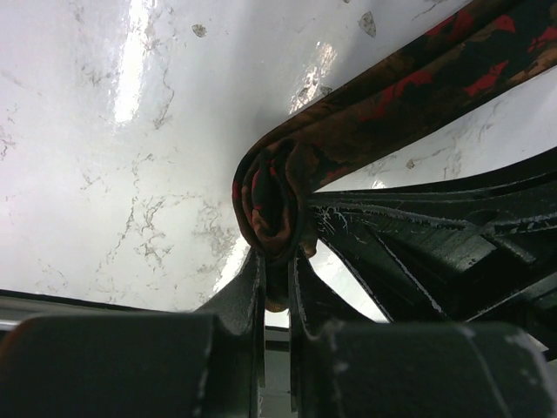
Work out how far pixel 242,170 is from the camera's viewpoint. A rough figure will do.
0.18 meters
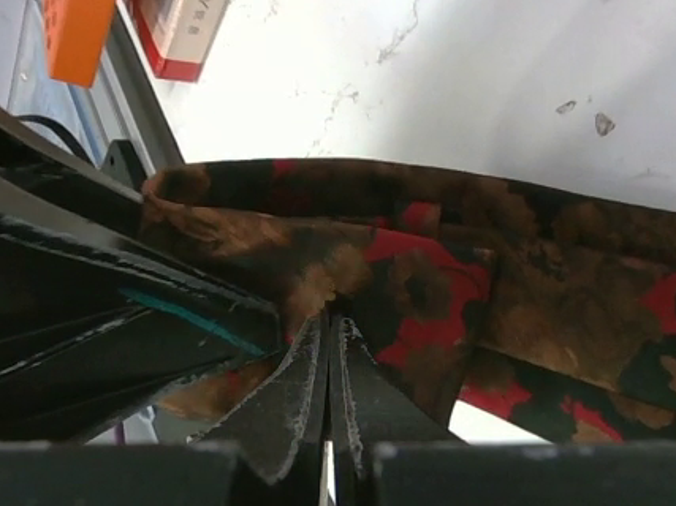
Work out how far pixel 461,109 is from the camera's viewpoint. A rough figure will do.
0.19 meters
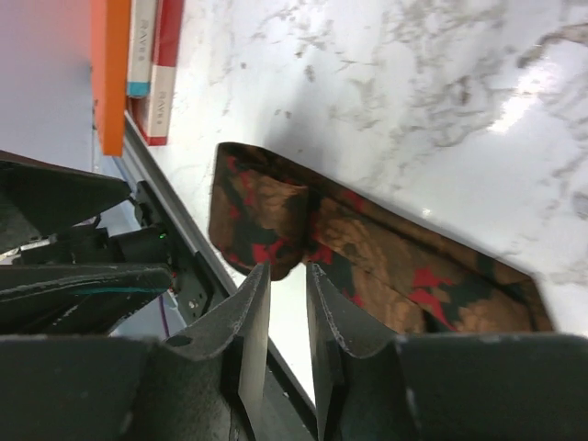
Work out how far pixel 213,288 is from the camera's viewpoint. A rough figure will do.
0.40 meters
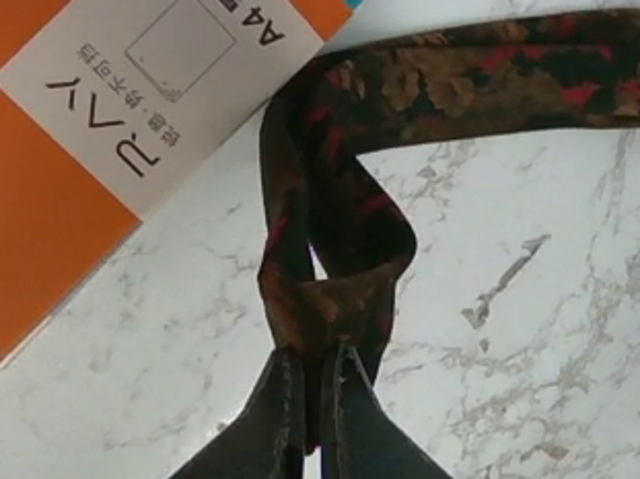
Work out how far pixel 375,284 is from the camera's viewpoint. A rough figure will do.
0.15 meters
